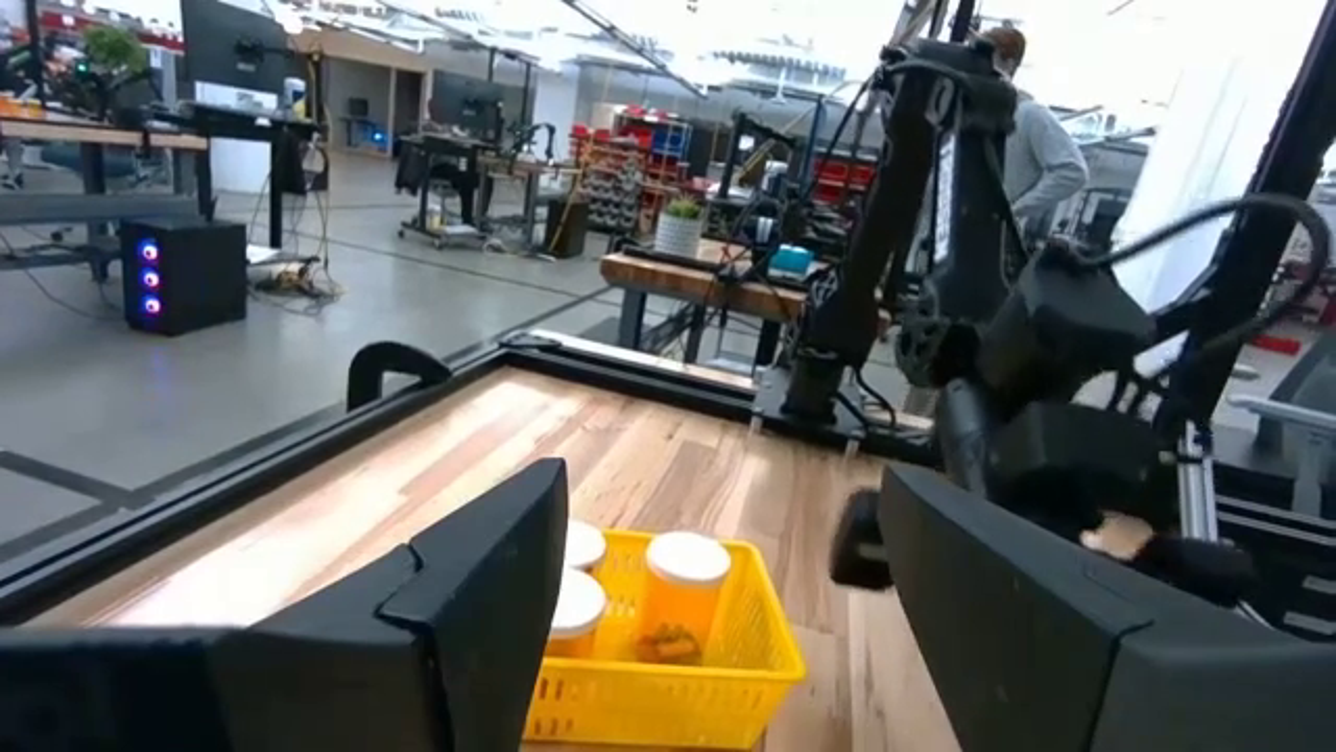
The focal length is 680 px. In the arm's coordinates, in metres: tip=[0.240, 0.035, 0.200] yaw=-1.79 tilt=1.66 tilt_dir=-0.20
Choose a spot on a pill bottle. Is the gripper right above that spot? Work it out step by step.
Pill bottle: pixel (689, 562)
Where the gripper would land: below the picture
Offset right in the picture ≈ 0.022 m
Offset up in the picture ≈ 0.229 m
Picture right, in the arm's axes = (cos(yaw), sin(yaw)) = (cos(-1.79), sin(-1.79)) = (-0.217, -0.976)
Picture up, in the arm's axes = (-sin(yaw), cos(yaw)) = (0.976, -0.217)
Move = offset right × picture right + offset up × picture up = 0.022 × (-0.217, -0.976) + 0.229 × (0.976, -0.217) = (0.219, -0.071) m
Goal = tip + move = (0.240, 0.035) + (0.219, -0.071) = (0.459, -0.036) m
Length of the move = √(0.219² + (-0.071)²) = 0.230 m
Lined up (within 0.02 m)? 0.230 ≥ 0.02, so no
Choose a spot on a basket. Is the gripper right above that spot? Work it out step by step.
Basket: pixel (610, 700)
Where the gripper would land: below the picture
Offset right in the picture ≈ -0.010 m
Offset up in the picture ≈ 0.158 m
Picture right, in the arm's axes = (cos(yaw), sin(yaw)) = (cos(-1.79), sin(-1.79)) = (-0.217, -0.976)
Picture up, in the arm's axes = (-sin(yaw), cos(yaw)) = (0.976, -0.217)
Move = offset right × picture right + offset up × picture up = -0.010 × (-0.217, -0.976) + 0.158 × (0.976, -0.217) = (0.156, -0.025) m
Goal = tip + move = (0.240, 0.035) + (0.156, -0.025) = (0.396, 0.010) m
Length of the move = √(0.156² + (-0.025)²) = 0.158 m
Lined up (within 0.02 m)? 0.158 ≥ 0.02, so no
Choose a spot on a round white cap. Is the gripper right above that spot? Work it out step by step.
Round white cap: pixel (587, 546)
Where the gripper would land: below the picture
Offset right in the picture ≈ -0.034 m
Offset up in the picture ≈ 0.229 m
Picture right, in the arm's axes = (cos(yaw), sin(yaw)) = (cos(-1.79), sin(-1.79)) = (-0.217, -0.976)
Picture up, in the arm's axes = (-sin(yaw), cos(yaw)) = (0.976, -0.217)
Move = offset right × picture right + offset up × picture up = -0.034 × (-0.217, -0.976) + 0.229 × (0.976, -0.217) = (0.231, -0.017) m
Goal = tip + move = (0.240, 0.035) + (0.231, -0.017) = (0.471, 0.018) m
Length of the move = √(0.231² + (-0.017)²) = 0.232 m
Lined up (within 0.02 m)? 0.232 ≥ 0.02, so no
